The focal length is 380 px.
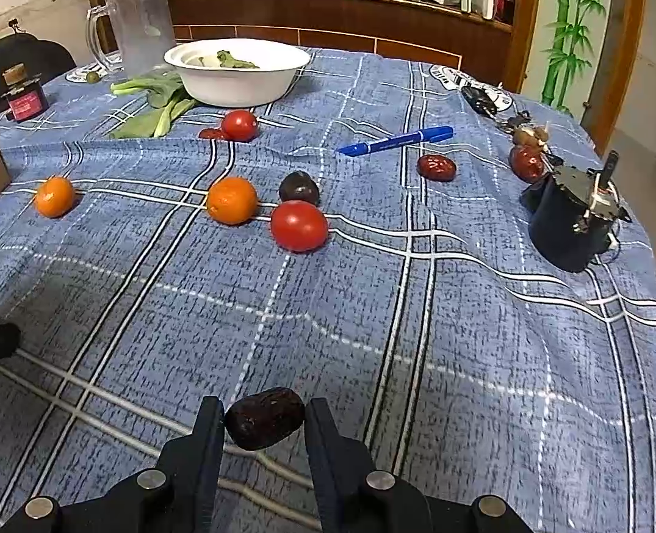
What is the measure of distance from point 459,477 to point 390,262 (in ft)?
0.405

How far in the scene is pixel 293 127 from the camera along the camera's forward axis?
0.323 metres

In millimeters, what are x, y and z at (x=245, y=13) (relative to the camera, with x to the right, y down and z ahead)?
(-185, -695, 831)

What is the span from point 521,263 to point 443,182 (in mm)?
94

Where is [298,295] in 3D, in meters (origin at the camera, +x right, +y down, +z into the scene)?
(-0.016, 0.015, 0.196)

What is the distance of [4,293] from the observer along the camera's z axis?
0.178m

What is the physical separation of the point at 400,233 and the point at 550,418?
139mm

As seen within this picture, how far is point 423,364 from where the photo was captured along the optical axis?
172 mm

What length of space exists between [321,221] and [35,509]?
0.186 m

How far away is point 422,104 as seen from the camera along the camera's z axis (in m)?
0.388

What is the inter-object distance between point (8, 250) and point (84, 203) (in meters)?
0.071

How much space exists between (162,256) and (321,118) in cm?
21.1

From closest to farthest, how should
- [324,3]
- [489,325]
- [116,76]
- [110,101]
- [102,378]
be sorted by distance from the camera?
1. [102,378]
2. [489,325]
3. [110,101]
4. [116,76]
5. [324,3]

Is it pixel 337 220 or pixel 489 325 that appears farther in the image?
pixel 337 220

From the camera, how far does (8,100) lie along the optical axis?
35.6 centimetres

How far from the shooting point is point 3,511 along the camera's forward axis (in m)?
0.093

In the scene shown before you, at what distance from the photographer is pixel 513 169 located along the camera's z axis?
31.1cm

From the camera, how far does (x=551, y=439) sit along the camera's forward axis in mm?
144

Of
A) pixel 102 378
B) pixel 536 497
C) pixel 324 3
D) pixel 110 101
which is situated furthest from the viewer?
pixel 324 3

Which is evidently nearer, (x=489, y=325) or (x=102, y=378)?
(x=102, y=378)

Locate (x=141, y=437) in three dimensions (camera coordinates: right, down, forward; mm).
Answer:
(-79, 73, 134)

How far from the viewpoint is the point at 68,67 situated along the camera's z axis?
104.7cm

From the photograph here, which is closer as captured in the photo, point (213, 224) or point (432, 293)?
point (432, 293)
